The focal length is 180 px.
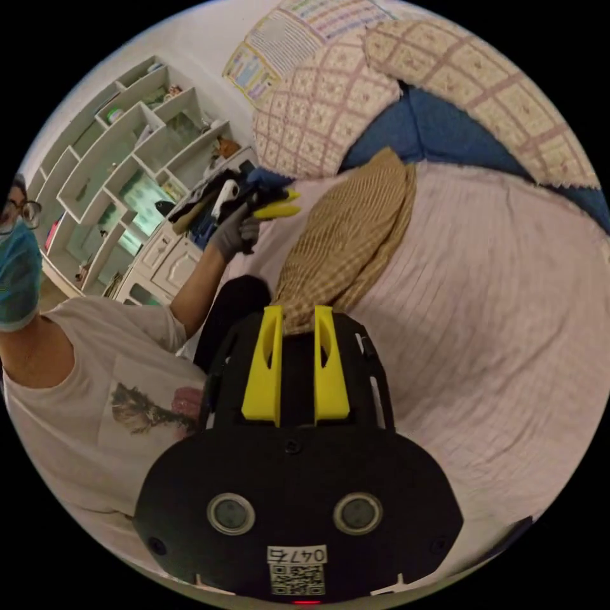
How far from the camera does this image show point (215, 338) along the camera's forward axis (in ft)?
1.578

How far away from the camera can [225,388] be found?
65 mm

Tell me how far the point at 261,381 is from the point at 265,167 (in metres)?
1.383

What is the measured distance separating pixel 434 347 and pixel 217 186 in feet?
3.561

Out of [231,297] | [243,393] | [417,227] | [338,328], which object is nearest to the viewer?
[243,393]

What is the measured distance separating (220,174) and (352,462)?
110.1cm

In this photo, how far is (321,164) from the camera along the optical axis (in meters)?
0.701

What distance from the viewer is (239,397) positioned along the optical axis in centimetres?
6.3

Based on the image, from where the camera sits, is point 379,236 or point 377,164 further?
point 377,164

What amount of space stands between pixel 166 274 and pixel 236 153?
4.500ft

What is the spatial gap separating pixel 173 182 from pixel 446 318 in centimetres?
213.6

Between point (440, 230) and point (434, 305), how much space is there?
7.34 inches

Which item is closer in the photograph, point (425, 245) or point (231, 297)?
point (425, 245)

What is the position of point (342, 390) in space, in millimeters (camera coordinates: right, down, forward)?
(14, 33, 68)

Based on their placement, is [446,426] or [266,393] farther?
[446,426]

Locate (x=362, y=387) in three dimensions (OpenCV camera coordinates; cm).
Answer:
(2.3, 3.3, 6.8)

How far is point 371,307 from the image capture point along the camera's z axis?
0.308 metres

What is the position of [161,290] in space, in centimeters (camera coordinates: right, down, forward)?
(-143.6, -17.4, 140.5)

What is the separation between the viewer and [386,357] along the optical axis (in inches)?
10.16

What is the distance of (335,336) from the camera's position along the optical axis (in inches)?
3.62

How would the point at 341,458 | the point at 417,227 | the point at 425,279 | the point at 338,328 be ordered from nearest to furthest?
the point at 341,458 → the point at 338,328 → the point at 425,279 → the point at 417,227

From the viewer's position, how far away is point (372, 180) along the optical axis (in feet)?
1.539

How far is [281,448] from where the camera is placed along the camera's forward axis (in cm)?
4.4
